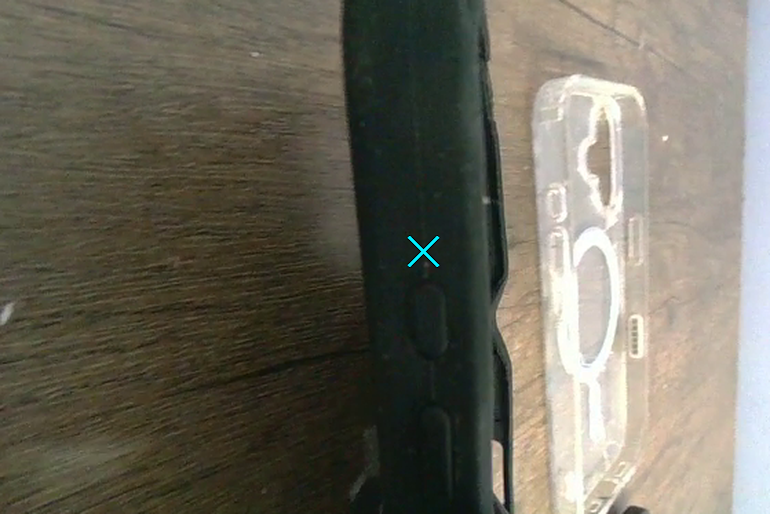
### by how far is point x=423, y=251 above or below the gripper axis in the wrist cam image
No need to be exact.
For the arm to point straight at point x=423, y=251, its up/down shift in the gripper's own frame is 56 millimetres up.

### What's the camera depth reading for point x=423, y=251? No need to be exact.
The distance from the camera to point x=423, y=251 is 49 millimetres.

